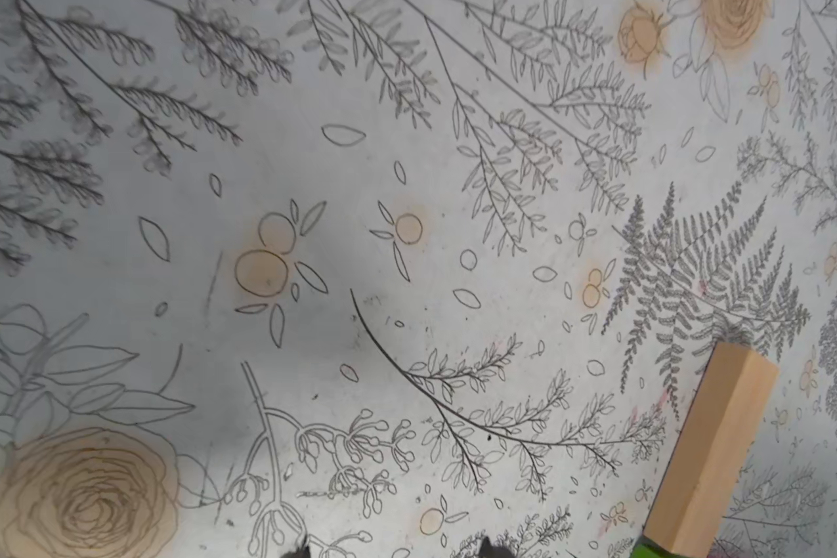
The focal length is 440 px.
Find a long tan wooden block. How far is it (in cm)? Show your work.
Position in the image: (734, 392)
Opposite edges: (672, 552), (750, 349)
Apparent span = √((750 − 672)² + (552 − 349)²) = 217 px
Actual span ≈ 8.7 cm
Depth = focal length × actual span ÷ apparent span = 440 × 8.7 ÷ 217 = 17.6 cm
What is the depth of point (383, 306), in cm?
12.4
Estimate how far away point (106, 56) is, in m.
0.09
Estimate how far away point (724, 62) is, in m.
0.17
